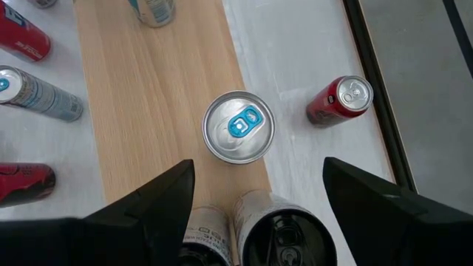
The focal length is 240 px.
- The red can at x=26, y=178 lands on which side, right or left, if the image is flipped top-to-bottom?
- left
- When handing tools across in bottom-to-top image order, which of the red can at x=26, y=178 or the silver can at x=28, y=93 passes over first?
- the red can
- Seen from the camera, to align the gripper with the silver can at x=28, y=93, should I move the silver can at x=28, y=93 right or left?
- right
